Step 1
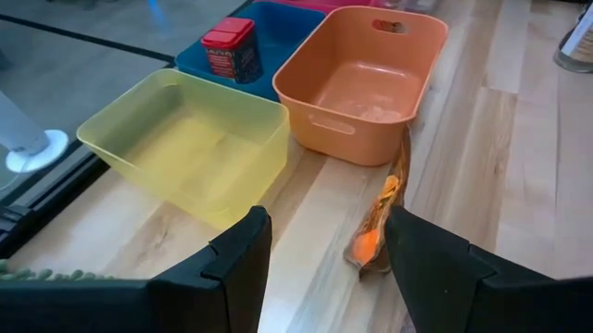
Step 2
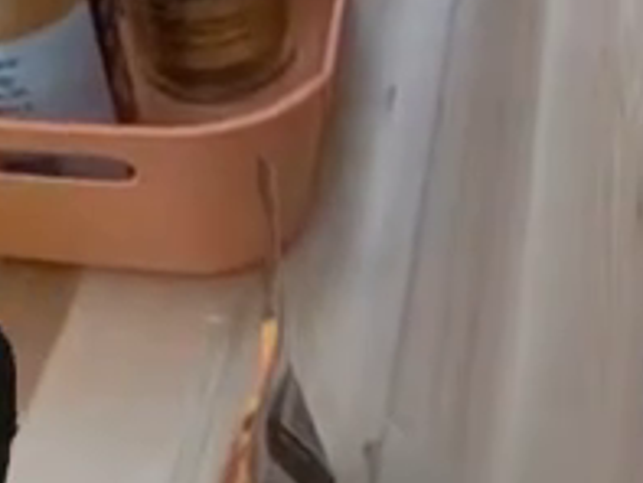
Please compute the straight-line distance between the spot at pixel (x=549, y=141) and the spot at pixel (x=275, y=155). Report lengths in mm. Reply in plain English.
Best guess: 121 mm.
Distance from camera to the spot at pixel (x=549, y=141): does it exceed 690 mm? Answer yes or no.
No.
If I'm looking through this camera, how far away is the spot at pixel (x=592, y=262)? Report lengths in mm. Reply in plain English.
Its depth is about 329 mm.
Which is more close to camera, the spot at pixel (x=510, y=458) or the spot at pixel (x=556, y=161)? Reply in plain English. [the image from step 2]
The spot at pixel (x=510, y=458) is the nearer one.
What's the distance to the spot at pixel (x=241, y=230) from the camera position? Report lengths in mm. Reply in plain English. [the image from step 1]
Close to 82 mm.
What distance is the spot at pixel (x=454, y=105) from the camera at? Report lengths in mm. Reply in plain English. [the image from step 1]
It's 379 mm away.
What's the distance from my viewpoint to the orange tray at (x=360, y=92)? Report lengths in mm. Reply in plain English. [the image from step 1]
Around 403 mm.
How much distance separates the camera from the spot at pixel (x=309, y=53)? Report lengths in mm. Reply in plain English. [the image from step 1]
Approximately 355 mm.
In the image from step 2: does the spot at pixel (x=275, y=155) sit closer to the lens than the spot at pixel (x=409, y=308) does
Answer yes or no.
Yes.
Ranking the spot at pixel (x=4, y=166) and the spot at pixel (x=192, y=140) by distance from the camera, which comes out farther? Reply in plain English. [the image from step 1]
The spot at pixel (x=4, y=166) sits farther back.
